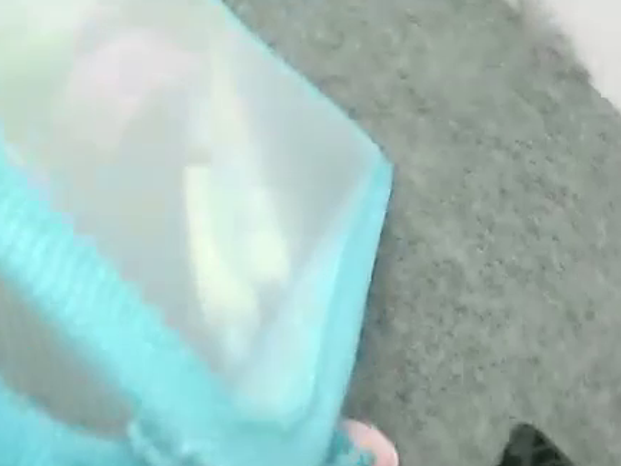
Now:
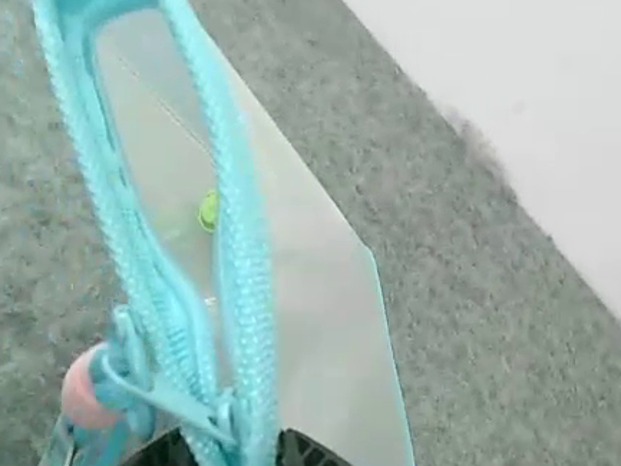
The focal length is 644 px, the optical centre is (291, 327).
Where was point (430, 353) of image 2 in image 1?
[510, 267]
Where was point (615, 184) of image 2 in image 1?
out of view
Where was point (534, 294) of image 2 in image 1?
out of view
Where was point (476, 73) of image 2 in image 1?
out of view
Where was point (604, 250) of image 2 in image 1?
out of view
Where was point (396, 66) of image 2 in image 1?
out of view
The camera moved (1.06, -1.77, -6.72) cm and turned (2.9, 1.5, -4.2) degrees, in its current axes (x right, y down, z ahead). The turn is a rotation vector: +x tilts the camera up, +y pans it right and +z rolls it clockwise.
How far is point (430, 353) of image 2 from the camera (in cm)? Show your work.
Match in image 1: (510, 267)
Lens distortion: small
Without the rotation = (510, 267) rotated by (-2.9, -1.5, 4.2) degrees = (493, 315)
Parallax in x = 493 − 430 = 63 px
Pixels from centre = 493 − 291 = 202 px
Depth = (focal length × move right − pixels from centre × move ahead) ÷ parallax = (644 × 1.06 − 202 × (-6.72)) ÷ 63 = (682.64 − (-1357.44)) ÷ 63 = 2040.08 ÷ 63 = 32.4 cm
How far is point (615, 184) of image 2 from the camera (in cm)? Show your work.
Match in image 1: out of view, so can't triangulate
Depth ≈ 38.5 cm
